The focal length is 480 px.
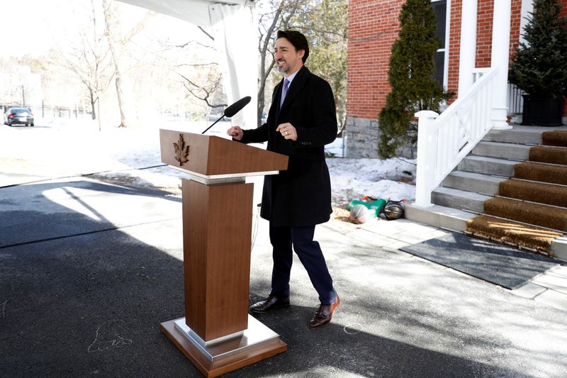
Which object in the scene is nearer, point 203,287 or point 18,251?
point 203,287

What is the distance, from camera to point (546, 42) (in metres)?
7.21

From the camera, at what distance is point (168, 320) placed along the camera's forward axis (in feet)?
11.4

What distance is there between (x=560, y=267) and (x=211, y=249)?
3633 millimetres

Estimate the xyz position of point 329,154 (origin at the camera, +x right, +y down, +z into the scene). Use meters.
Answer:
(1.38, -1.03, 14.60)

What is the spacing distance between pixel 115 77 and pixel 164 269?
27168 mm

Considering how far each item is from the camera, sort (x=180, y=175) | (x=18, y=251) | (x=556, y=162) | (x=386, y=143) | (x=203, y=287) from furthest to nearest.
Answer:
(x=180, y=175) → (x=386, y=143) → (x=556, y=162) → (x=18, y=251) → (x=203, y=287)

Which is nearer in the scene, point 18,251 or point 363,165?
point 18,251

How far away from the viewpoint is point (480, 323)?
350 cm

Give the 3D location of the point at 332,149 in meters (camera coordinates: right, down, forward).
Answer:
(1.75, -1.38, 17.17)

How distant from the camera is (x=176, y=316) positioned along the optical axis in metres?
3.58

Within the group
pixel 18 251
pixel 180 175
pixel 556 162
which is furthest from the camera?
pixel 180 175

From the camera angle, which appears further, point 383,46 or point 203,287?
point 383,46

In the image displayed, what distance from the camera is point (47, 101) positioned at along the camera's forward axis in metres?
59.8

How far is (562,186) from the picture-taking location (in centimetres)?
577

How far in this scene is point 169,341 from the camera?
3184mm

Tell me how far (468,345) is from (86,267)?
345cm

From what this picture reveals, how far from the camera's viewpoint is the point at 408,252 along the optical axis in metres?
5.16

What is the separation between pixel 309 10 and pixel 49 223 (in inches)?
407

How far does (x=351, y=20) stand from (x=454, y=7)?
2.82m

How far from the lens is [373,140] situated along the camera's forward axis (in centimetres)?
1171

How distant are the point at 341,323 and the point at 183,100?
183ft

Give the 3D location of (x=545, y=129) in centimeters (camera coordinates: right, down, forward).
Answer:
(376, -85, 696)
